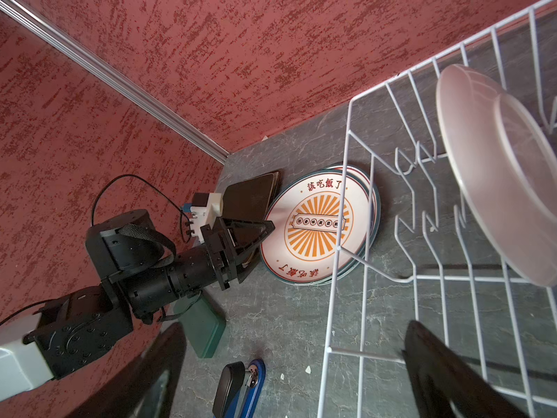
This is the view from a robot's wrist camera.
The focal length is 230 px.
From the camera's point of view, which is nearer: the spot at pixel (100, 144) or the spot at pixel (39, 257)?
(1) the spot at pixel (39, 257)
(2) the spot at pixel (100, 144)
-> 1
Need depth of the spot at pixel (113, 214) from the camera.
(1) 42.2 inches
(2) 26.2 inches
(3) 68.2 inches
-> 2
Does the spot at pixel (368, 401) fall at a range of less than 6 inches from the camera?
(1) Yes
(2) No
-> 2
